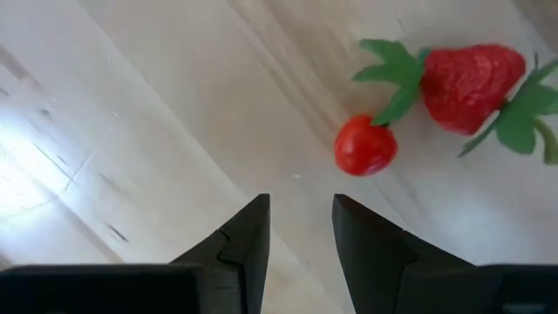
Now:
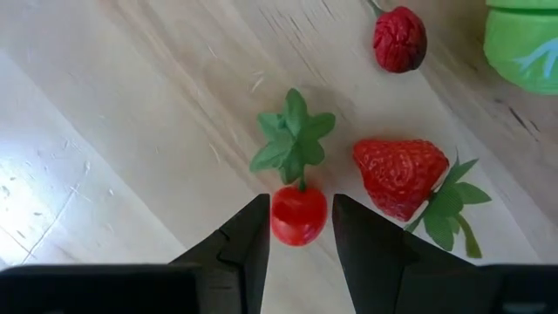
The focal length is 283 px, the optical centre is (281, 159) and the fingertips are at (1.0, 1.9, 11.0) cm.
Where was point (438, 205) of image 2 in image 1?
[511, 114]
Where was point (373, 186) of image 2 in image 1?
[437, 99]
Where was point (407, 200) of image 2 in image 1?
[477, 108]
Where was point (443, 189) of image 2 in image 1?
[517, 98]
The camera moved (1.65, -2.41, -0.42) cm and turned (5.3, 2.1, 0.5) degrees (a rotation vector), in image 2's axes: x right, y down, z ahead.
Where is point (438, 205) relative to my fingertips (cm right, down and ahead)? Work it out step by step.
Same point in image 1: (511, 114)
Lens distortion: small
Corrected for the turn = (511, 114) rotated by (-5.3, -2.1, -0.5) degrees = (492, 140)
Disparity in y = 140 - 205 = -65 px
Pixels from centre = 140 - 159 = -19 px
Depth = (focal length * move down - pixels from centre * move ahead) / disparity = (283 * (-2.41) - (-19) * (-0.42)) / (-65) = (-682.03 - 7.98) / (-65) = -690.01 / (-65) = 10.6 cm
Right of the camera = (x - centre x) * depth / focal length = (438 - 281) * 10.6 / 283 = 5.9 cm
Down from the camera = (y - centre y) * depth / focal length = (205 - 159) * 10.6 / 283 = 1.7 cm
Offset = (right, down, depth) - fingertips = (5.9, 1.7, 10.6) - (1.0, 1.9, 11.0) = (4.9, -0.2, -0.4) cm
Between the fingers? maybe
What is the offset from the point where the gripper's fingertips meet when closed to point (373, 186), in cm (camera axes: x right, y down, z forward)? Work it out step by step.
Same point in image 1: (437, 99)
Lens distortion: small
Corrected for the turn = (437, 99) rotated by (-5.3, -2.1, -0.5) degrees = (421, 126)
Disparity in y = 126 - 186 = -60 px
Pixels from centre = 126 - 159 = -33 px
Depth = (focal length * move down - pixels from centre * move ahead) / disparity = (283 * (-2.41) - (-33) * (-0.42)) / (-60) = (-682.03 - 13.86) / (-60) = -695.89 / (-60) = 11.6 cm
Right of the camera = (x - centre x) * depth / focal length = (373 - 281) * 11.6 / 283 = 3.8 cm
Down from the camera = (y - centre y) * depth / focal length = (186 - 159) * 11.6 / 283 = 1.1 cm
Offset = (right, down, depth) - fingertips = (3.8, 1.1, 11.6) - (1.0, 1.9, 11.0) = (2.8, -0.8, 0.6) cm
Between the fingers? maybe
